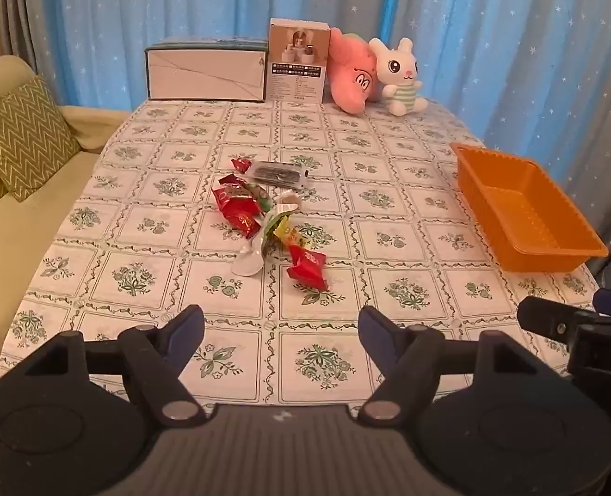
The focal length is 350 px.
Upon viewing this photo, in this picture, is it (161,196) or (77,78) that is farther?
(77,78)

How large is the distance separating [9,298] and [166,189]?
0.62 m

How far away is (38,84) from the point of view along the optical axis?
911 mm

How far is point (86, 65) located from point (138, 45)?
0.28 m

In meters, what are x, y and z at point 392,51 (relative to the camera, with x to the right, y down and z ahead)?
(0.211, -0.452, 0.696)

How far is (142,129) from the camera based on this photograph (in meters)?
0.58

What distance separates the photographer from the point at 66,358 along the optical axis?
7.2 centimetres

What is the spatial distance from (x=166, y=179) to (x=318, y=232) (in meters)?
0.24

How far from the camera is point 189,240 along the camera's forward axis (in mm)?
399

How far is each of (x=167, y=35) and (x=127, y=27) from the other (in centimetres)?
18.3

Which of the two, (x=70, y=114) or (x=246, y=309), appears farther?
(x=70, y=114)

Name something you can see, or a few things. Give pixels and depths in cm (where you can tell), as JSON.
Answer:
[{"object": "beige carton", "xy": [299, 60], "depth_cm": 69.0}, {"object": "white box", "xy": [206, 72], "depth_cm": 66.8}, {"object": "dark clear-wrapped bar", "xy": [277, 174]}, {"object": "white bunny plush", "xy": [399, 76], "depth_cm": 70.3}, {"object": "empty orange tray", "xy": [527, 208], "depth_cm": 55.3}, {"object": "pink plush", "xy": [351, 74], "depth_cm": 72.2}]

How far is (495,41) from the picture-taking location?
806 mm

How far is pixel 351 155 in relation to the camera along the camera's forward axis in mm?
591

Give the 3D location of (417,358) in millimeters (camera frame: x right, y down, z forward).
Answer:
(28, 28, 81)

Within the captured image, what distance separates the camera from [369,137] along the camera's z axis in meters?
0.65

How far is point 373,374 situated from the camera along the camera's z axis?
12.02 inches

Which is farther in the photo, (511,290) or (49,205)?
(49,205)
